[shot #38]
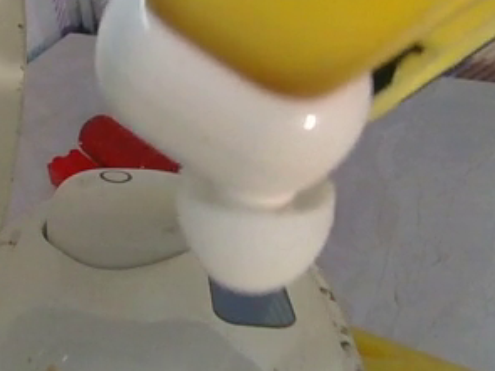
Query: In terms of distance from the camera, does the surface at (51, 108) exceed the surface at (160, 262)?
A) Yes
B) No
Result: A)
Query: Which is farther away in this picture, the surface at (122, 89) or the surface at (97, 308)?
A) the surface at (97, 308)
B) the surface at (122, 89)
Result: A)
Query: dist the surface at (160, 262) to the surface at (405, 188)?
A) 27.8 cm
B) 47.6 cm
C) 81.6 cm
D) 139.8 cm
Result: B)
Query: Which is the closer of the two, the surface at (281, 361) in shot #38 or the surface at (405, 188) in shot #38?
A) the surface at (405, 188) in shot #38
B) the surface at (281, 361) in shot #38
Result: B)
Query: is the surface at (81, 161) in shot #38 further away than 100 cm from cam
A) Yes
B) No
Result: B)
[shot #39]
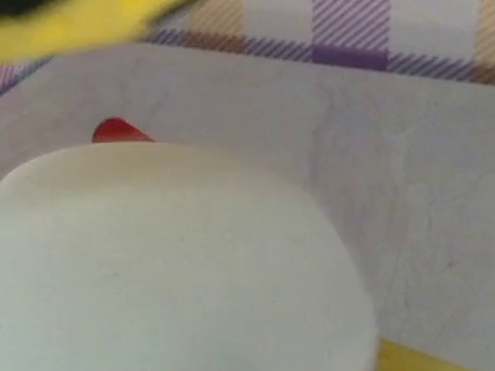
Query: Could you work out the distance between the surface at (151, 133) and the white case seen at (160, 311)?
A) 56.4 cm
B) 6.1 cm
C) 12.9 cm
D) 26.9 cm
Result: A)
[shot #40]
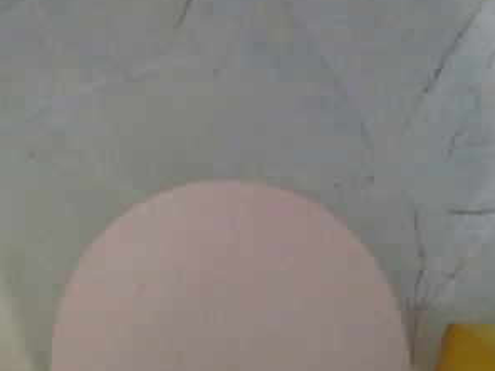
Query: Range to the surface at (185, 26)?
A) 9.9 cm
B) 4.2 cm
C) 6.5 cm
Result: A)
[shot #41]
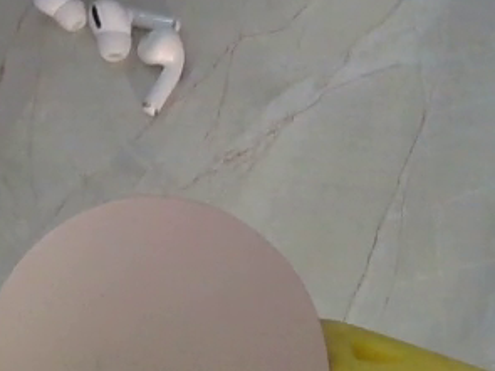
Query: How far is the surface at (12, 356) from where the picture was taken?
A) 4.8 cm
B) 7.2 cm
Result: B)
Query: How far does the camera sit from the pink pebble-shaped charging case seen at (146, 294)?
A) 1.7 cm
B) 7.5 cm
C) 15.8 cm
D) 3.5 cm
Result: B)
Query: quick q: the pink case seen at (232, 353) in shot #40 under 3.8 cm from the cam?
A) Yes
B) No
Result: B)
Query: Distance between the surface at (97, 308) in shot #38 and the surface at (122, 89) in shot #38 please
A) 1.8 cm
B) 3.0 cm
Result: B)
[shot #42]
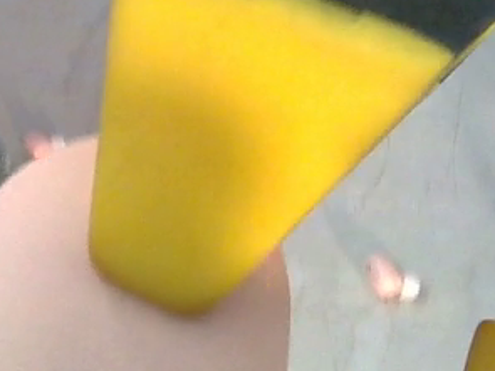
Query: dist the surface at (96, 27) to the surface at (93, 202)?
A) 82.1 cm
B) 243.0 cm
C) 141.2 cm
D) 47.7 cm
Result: D)
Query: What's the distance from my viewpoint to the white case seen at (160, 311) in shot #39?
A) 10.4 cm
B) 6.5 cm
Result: B)
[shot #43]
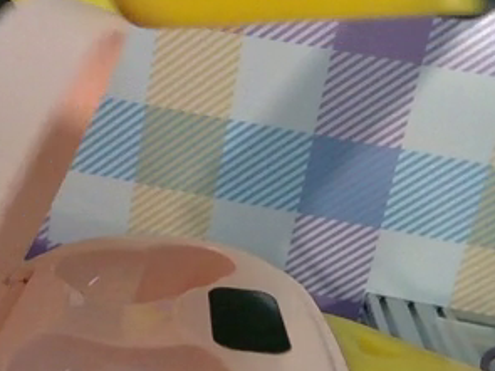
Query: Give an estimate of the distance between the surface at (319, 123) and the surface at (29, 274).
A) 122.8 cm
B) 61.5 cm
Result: B)
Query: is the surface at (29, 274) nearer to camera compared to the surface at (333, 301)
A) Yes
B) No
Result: A)
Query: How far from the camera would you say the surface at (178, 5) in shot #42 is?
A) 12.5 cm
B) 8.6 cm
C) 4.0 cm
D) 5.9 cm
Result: D)
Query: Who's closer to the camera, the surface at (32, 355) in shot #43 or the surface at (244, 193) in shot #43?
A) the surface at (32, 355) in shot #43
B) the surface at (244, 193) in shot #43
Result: A)
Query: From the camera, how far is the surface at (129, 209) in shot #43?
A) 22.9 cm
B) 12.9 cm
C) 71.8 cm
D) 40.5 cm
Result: C)
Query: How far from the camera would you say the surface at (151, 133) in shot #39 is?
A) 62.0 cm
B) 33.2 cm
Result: A)
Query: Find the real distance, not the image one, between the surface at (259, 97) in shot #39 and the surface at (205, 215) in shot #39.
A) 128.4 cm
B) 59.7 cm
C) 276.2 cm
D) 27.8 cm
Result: B)
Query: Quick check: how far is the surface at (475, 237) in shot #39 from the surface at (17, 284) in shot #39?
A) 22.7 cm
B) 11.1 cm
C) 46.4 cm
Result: C)
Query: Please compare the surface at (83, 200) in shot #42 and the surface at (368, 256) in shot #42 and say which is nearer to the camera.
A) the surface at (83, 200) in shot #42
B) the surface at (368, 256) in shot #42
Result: A)
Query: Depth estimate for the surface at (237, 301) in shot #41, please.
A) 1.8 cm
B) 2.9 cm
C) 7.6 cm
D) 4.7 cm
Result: C)
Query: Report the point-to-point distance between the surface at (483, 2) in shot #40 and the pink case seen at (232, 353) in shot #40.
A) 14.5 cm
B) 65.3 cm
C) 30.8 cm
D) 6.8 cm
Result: D)
